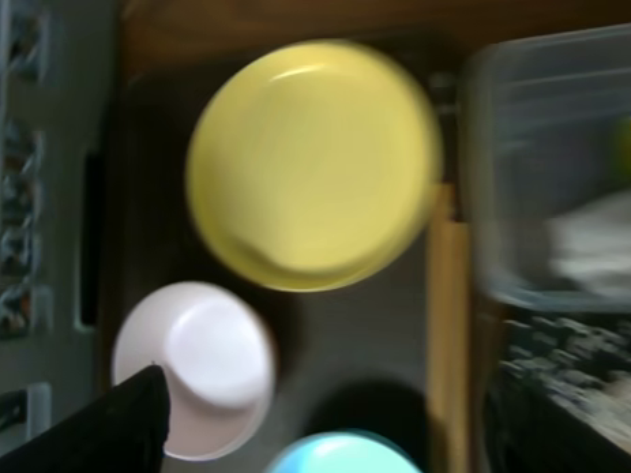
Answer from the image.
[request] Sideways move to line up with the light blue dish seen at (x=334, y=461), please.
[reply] For the light blue dish seen at (x=334, y=461): 0.009 metres to the right.
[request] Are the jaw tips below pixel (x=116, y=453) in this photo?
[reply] No.
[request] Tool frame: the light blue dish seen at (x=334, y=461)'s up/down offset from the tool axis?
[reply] Jog 0.198 metres down.
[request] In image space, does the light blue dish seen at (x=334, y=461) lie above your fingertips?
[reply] No.
